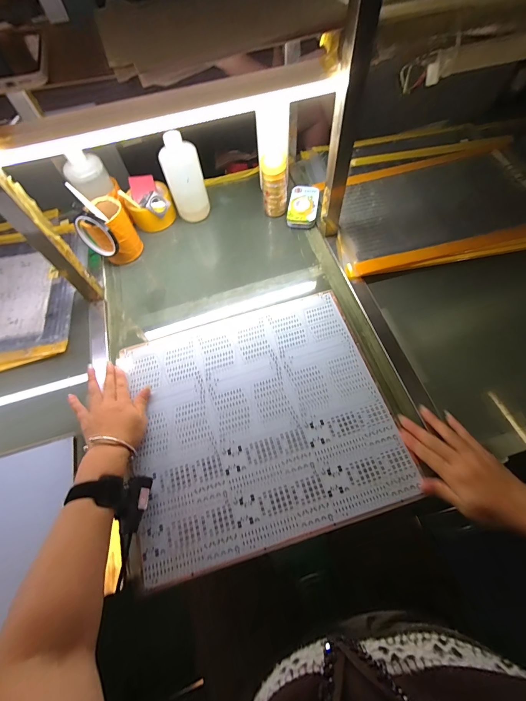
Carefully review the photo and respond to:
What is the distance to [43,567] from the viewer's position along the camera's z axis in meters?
0.278

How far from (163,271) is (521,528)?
0.777m

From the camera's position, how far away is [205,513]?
1.389ft

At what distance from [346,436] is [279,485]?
0.125 meters

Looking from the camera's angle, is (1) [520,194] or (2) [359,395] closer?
(2) [359,395]

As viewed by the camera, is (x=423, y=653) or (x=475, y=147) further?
(x=475, y=147)

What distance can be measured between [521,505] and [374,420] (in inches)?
7.45

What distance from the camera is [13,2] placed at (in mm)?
966

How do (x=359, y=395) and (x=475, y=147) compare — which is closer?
(x=359, y=395)

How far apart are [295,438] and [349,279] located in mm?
329

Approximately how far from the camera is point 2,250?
0.669 meters

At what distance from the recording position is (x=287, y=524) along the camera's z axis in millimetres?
412

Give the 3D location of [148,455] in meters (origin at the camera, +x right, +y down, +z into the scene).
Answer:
(-0.176, 0.162, 0.462)

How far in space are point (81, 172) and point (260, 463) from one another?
0.619 m

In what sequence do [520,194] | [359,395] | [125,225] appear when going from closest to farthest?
1. [359,395]
2. [125,225]
3. [520,194]

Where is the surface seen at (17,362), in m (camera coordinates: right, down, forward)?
(-0.456, 0.022, 0.555)

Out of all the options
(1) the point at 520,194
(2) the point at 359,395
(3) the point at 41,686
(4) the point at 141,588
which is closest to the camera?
(3) the point at 41,686

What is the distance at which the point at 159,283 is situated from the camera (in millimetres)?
735

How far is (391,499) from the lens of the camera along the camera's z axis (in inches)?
16.54

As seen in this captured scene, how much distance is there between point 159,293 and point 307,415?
380mm

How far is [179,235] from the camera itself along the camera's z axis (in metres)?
0.720

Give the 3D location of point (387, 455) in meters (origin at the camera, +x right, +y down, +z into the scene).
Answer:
(0.185, 0.156, 0.447)

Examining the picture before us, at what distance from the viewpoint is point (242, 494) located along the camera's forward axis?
432 millimetres
